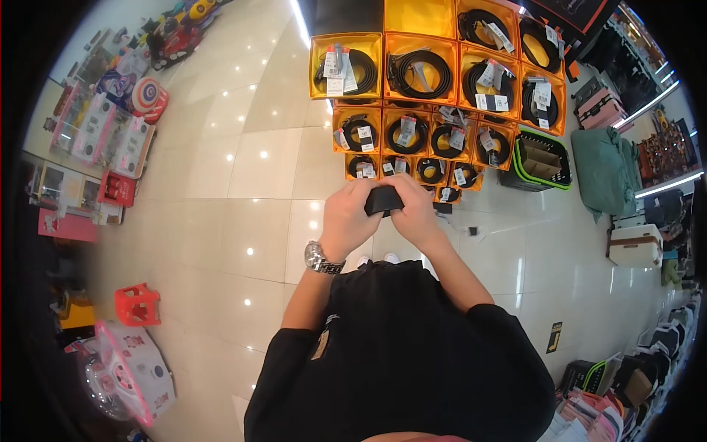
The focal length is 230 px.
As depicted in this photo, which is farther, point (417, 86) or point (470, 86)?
point (417, 86)

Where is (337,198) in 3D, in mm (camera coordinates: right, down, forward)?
(-35, -46, 326)

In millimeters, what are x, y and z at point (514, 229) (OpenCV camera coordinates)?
(1189, -6, 1484)

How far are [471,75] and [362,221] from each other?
38.7 centimetres

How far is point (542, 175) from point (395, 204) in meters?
1.498

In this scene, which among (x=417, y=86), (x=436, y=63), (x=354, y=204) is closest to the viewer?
(x=354, y=204)

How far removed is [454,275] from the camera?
367 mm

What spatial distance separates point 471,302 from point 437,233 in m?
0.151

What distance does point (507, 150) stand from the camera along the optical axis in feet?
2.032

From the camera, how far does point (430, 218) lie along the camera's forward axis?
34.0 centimetres

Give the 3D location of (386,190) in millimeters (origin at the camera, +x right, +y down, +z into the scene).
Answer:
(36, -60, 335)

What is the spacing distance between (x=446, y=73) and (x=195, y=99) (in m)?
2.911

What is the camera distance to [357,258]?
1553 mm

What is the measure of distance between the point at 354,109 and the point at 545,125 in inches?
21.18

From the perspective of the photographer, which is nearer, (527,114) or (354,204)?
(354,204)

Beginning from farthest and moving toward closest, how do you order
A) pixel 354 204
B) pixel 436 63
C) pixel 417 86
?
pixel 417 86
pixel 436 63
pixel 354 204

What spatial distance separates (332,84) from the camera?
39.0 cm

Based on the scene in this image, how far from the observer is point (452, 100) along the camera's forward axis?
14.92 inches

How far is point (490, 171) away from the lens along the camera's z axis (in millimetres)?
1471

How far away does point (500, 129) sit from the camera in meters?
0.595

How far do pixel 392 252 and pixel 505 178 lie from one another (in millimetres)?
1003

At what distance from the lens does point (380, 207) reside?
333 millimetres

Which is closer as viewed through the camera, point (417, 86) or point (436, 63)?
point (436, 63)
